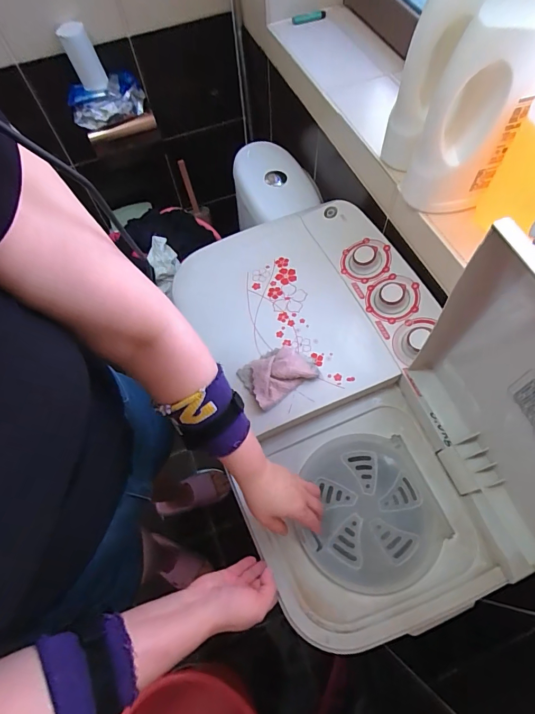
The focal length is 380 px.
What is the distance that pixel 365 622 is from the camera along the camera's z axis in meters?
0.528

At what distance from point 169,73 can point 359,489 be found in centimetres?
146.0

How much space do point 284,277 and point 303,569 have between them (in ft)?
1.612

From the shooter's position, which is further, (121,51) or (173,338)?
(121,51)

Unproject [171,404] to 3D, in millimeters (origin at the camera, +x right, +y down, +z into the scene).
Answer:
(-105, 52, 421)

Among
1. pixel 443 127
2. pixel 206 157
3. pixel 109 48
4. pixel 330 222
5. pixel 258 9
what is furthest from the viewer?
pixel 206 157

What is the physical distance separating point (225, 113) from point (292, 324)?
1086 millimetres

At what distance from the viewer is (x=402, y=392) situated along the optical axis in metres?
0.633

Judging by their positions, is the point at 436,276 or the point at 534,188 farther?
the point at 436,276

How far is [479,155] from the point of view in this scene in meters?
0.529

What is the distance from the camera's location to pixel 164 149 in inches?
53.41

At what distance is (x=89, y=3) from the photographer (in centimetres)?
107.6

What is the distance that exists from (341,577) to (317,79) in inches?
38.39

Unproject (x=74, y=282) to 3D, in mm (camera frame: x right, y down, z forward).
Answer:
(-146, -56, 291)

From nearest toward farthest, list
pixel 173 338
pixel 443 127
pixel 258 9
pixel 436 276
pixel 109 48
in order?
pixel 173 338
pixel 443 127
pixel 436 276
pixel 258 9
pixel 109 48

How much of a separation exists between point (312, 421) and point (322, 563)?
21.1 centimetres

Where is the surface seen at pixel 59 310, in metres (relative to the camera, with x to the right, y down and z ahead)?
(-0.163, -0.036, 0.301)

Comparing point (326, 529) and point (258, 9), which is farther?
point (258, 9)

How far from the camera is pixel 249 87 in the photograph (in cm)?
129.1

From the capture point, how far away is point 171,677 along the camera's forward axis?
2.857 ft

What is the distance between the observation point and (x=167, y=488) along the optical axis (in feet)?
3.960

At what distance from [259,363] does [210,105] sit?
3.854ft

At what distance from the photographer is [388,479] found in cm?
59.6
